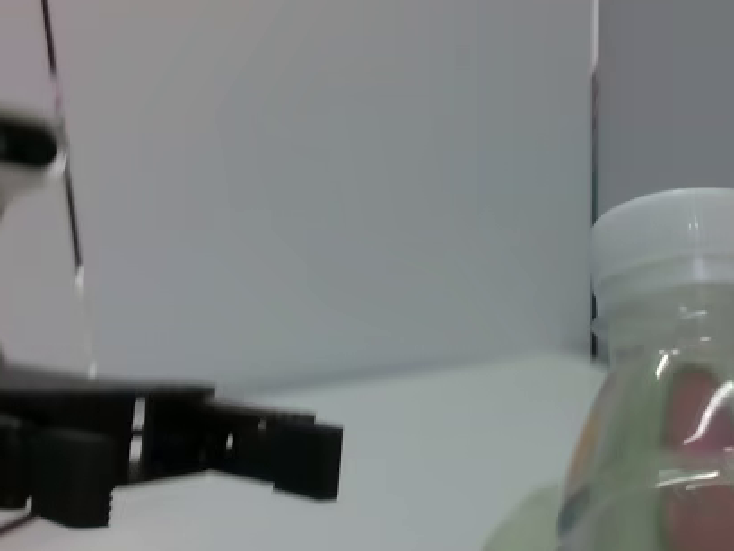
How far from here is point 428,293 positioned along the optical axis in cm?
86.8

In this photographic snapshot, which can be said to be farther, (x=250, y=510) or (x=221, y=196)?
(x=221, y=196)

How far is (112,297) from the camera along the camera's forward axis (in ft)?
2.633

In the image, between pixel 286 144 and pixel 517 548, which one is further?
pixel 286 144

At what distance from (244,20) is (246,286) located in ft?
0.630

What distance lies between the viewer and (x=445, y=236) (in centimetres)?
86.0

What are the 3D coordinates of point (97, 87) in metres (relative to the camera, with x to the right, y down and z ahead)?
(-0.181, -0.127, 0.766)

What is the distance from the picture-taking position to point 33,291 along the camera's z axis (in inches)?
31.04

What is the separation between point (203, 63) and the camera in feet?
2.560

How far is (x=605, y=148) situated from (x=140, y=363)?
39.5cm

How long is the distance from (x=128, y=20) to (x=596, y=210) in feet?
1.269

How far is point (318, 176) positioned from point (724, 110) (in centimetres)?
29.7

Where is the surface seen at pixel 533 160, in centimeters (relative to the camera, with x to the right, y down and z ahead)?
(13.3, -9.2, 86.3)

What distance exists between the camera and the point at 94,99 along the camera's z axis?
76.7 cm

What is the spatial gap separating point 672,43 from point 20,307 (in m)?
0.490

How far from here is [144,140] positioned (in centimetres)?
78.3

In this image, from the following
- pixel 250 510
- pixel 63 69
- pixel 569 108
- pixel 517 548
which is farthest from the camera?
pixel 569 108

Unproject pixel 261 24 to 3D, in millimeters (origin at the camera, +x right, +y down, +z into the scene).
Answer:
(-74, -177, 784)

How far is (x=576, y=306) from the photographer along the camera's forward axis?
2.961 feet

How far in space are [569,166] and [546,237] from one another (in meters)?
0.061

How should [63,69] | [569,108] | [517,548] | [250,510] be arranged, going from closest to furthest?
[517,548]
[250,510]
[63,69]
[569,108]

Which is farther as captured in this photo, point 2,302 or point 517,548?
point 2,302

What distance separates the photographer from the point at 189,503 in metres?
0.650
